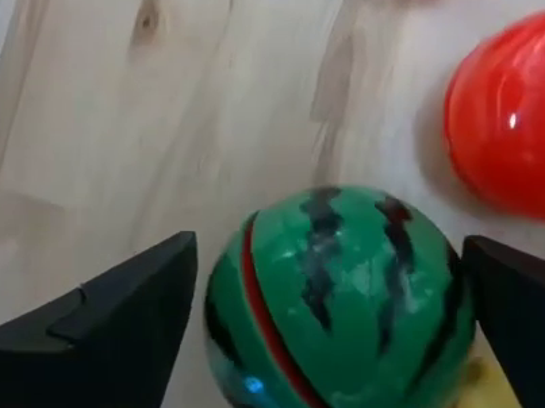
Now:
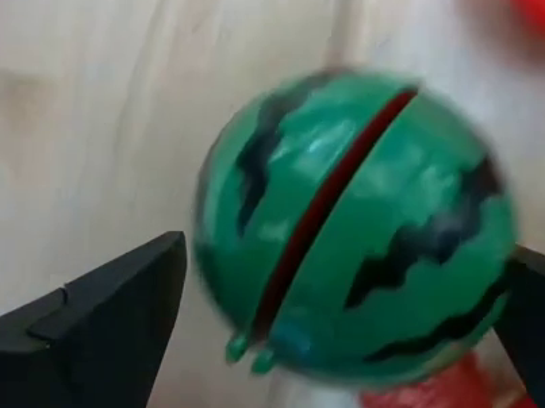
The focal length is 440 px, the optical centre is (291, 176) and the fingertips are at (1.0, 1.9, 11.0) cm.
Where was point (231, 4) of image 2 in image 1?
[230, 155]
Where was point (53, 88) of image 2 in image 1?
[70, 214]
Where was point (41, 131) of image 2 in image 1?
[56, 249]
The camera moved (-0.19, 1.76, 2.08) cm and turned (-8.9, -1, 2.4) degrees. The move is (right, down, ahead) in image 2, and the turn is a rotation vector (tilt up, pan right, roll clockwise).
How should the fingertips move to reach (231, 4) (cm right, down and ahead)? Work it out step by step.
Match in image 1: (230, 155)
Lens distortion: small
With the camera's turn undone = (230, 155) rotated by (8.9, 1, -2.4) degrees = (234, 88)
Shift in y = 88 - 4 = 84 px
Pixels from centre = 88 - 176 = -88 px
Depth = (focal length · move down - pixels from centre · move ahead) / shift = (440 · 1.76 - (-88) · 2.08) / 84 = (774.4 - (-183.04)) / 84 = 957.44 / 84 = 11.4 cm
Right of the camera = (x - centre x) · depth / focal length = (231 - 291) · 11.4 / 440 = -1.6 cm
Down from the camera = (y - centre y) · depth / focal length = (4 - 176) · 11.4 / 440 = -4.5 cm
From the fingertips = (right, down, depth) - fingertips = (-1.6, -4.5, 11.4) - (1.0, 1.9, 11.0) = (-2.6, -6.4, 0.4) cm
Between the fingers? no
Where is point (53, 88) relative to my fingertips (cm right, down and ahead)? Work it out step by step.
Match in image 1: (70, 214)
Lens distortion: small
With the camera's turn undone = (70, 214) rotated by (8.9, 1, -2.4) degrees = (81, 154)
Shift in y = 154 - 88 = 66 px
Pixels from centre = 154 - 176 = -22 px
Depth = (focal length · move down - pixels from centre · move ahead) / shift = (440 · 1.76 - (-22) · 2.08) / 66 = (774.4 - (-45.76)) / 66 = 820.16 / 66 = 12.4 cm
Right of the camera = (x - centre x) · depth / focal length = (53 - 291) · 12.4 / 440 = -6.7 cm
Down from the camera = (y - centre y) · depth / focal length = (88 - 176) · 12.4 / 440 = -2.5 cm
From the fingertips = (right, down, depth) - fingertips = (-6.7, -2.5, 12.4) - (1.0, 1.9, 11.0) = (-7.7, -4.4, 1.4) cm
Between the fingers? no
